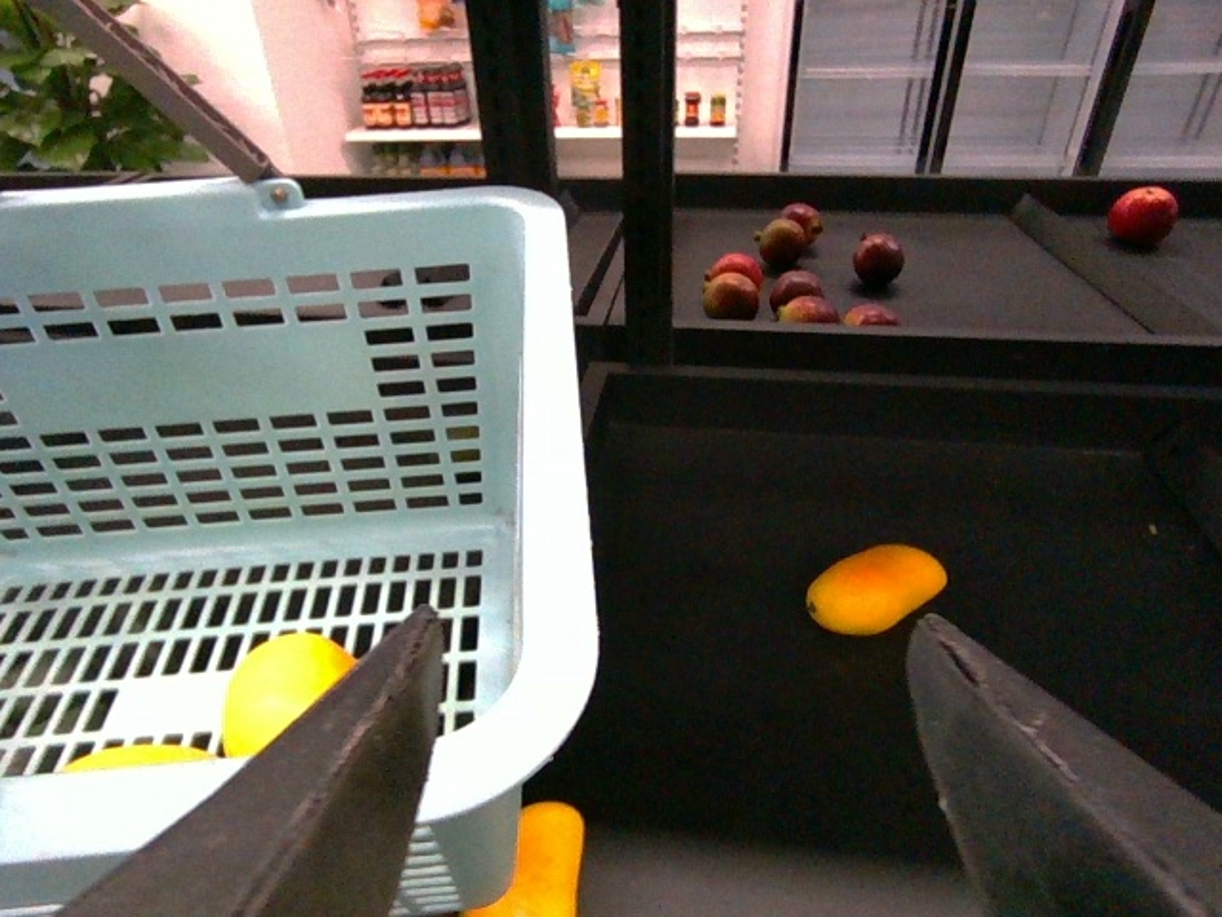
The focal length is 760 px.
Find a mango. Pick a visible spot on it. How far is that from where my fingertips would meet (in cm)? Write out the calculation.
Where the fingertips would meet: at (671, 638), depth ~ 10.0 cm
Mango: at (875, 587), depth ~ 57.6 cm
Ahead = object depth - fingertip depth = 57.6 - 10.0 = 47.6 cm
Right of the fingertips ~ 19.2 cm
Down from the fingertips ~ 6.8 cm
Total distance = sqrt(ahead**2 + right**2 + down**2) = sqrt(47.6**2 + 19.2**2 + 6.8**2) = 51.8 cm
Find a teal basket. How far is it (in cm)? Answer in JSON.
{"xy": [291, 411], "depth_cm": 38.4}
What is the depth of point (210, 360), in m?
0.366
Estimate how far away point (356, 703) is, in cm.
7.8
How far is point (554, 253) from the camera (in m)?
0.297
